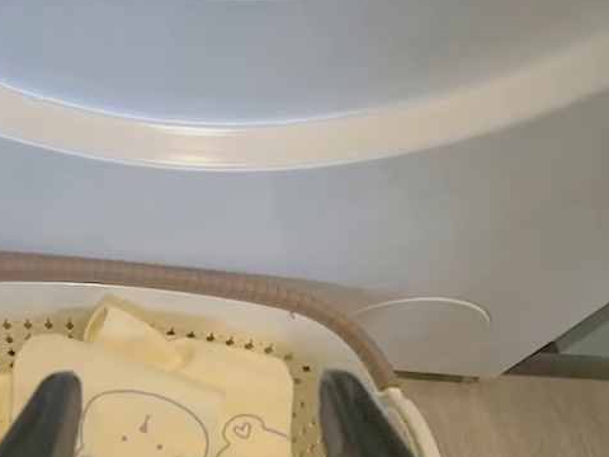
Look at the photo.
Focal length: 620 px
Depth to the point at (169,444), please. Answer in cm. Reply in plain English.
Answer: The point at (169,444) has a depth from the camera of 30.7 centimeters.
which is deeper the clothes near (141,452) or the point at (297,429)
Reply in plain English.
Answer: Comparing how far the clothes near (141,452) and the point at (297,429) are from the camera, the farther is the point at (297,429).
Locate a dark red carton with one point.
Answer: There isn't a dark red carton in this view.
